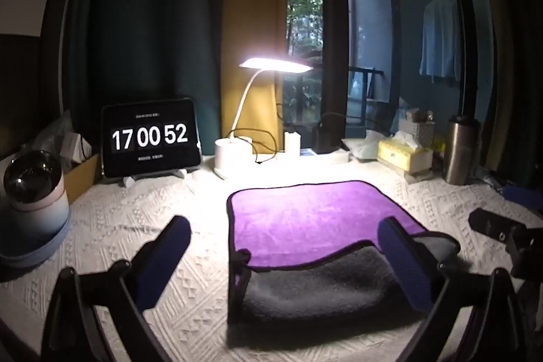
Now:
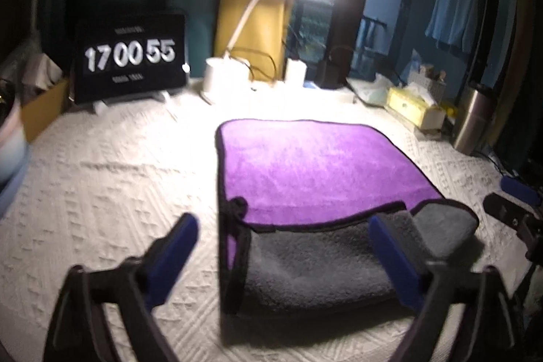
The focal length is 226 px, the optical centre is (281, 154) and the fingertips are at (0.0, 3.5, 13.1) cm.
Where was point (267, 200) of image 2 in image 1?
[266, 250]
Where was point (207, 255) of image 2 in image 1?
[221, 289]
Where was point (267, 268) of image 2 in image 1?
[262, 293]
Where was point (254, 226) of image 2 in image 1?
[255, 268]
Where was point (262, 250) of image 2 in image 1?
[259, 283]
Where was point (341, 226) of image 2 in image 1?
[320, 264]
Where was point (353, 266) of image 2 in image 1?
[329, 292]
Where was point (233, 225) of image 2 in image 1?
[239, 267]
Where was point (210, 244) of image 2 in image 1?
[223, 282]
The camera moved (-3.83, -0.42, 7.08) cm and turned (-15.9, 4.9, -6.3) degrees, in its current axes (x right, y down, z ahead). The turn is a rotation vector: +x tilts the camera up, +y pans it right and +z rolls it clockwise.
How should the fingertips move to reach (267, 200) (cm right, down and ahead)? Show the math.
Same point in image 1: (266, 250)
Lens distortion: too large to triangulate
Depth ~ 21.4 cm
Right of the camera = (x - centre x) * depth / focal length = (267 - 281) * 21.4 / 226 = -1.3 cm
Down from the camera = (y - centre y) * depth / focal length = (200 - 154) * 21.4 / 226 = 4.4 cm
From the fingertips = (right, down, depth) - fingertips = (-1.3, 4.4, 21.4) - (0.0, 3.5, 13.1) = (-1.3, 0.9, 8.3) cm
Would the fingertips close on that exact spot? no
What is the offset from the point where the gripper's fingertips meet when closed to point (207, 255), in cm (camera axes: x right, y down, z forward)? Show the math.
Same point in image 1: (221, 289)
Lens distortion: too large to triangulate
Depth ~ 15.7 cm
Right of the camera ~ -5.8 cm
Down from the camera ~ 7.9 cm
From the fingertips = (right, down, depth) - fingertips = (-5.8, 7.9, 15.7) - (0.0, 3.5, 13.1) = (-5.8, 4.4, 2.6) cm
Would the fingertips close on that exact spot? no
